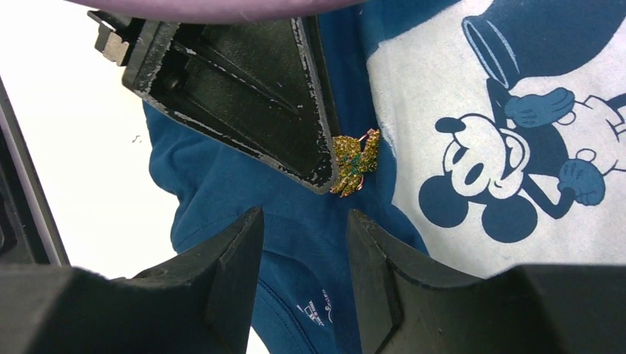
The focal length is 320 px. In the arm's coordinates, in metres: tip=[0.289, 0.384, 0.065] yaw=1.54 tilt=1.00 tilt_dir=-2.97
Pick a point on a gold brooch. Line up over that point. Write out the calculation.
Gold brooch: pixel (355, 160)
Where the gripper would land: (328, 214)
Gap right in the picture ~ 0.018 m
Gap up in the picture ~ 0.031 m
Picture right, in the arm's axes = (cos(yaw), sin(yaw)) = (cos(1.54), sin(1.54)) = (0.031, 1.000)
Picture up, in the arm's axes = (-sin(yaw), cos(yaw)) = (-1.000, 0.031)
Move = gap right * picture right + gap up * picture up = 0.018 * (0.031, 1.000) + 0.031 * (-1.000, 0.031) = (-0.030, 0.019) m
Goal = tip + move = (0.289, 0.384) + (-0.030, 0.019) = (0.259, 0.403) m
Length of the move = sqrt((-0.030)**2 + 0.019**2) = 0.036 m
Lined up before moving (within 0.02 m)? 0.036 >= 0.02, so no
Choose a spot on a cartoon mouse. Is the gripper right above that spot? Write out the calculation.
Cartoon mouse: pixel (562, 144)
Where the gripper would land: (328, 214)
Gap right in the picture ~ 0.123 m
Gap up in the picture ~ 0.036 m
Picture right, in the arm's axes = (cos(yaw), sin(yaw)) = (cos(1.54), sin(1.54)) = (0.031, 1.000)
Picture up, in the arm's axes = (-sin(yaw), cos(yaw)) = (-1.000, 0.031)
Move = gap right * picture right + gap up * picture up = 0.123 * (0.031, 1.000) + 0.036 * (-1.000, 0.031) = (-0.032, 0.124) m
Goal = tip + move = (0.289, 0.384) + (-0.032, 0.124) = (0.257, 0.508) m
Length of the move = sqrt((-0.032)**2 + 0.124**2) = 0.128 m
Lined up (within 0.02 m)? 0.128 >= 0.02, so no
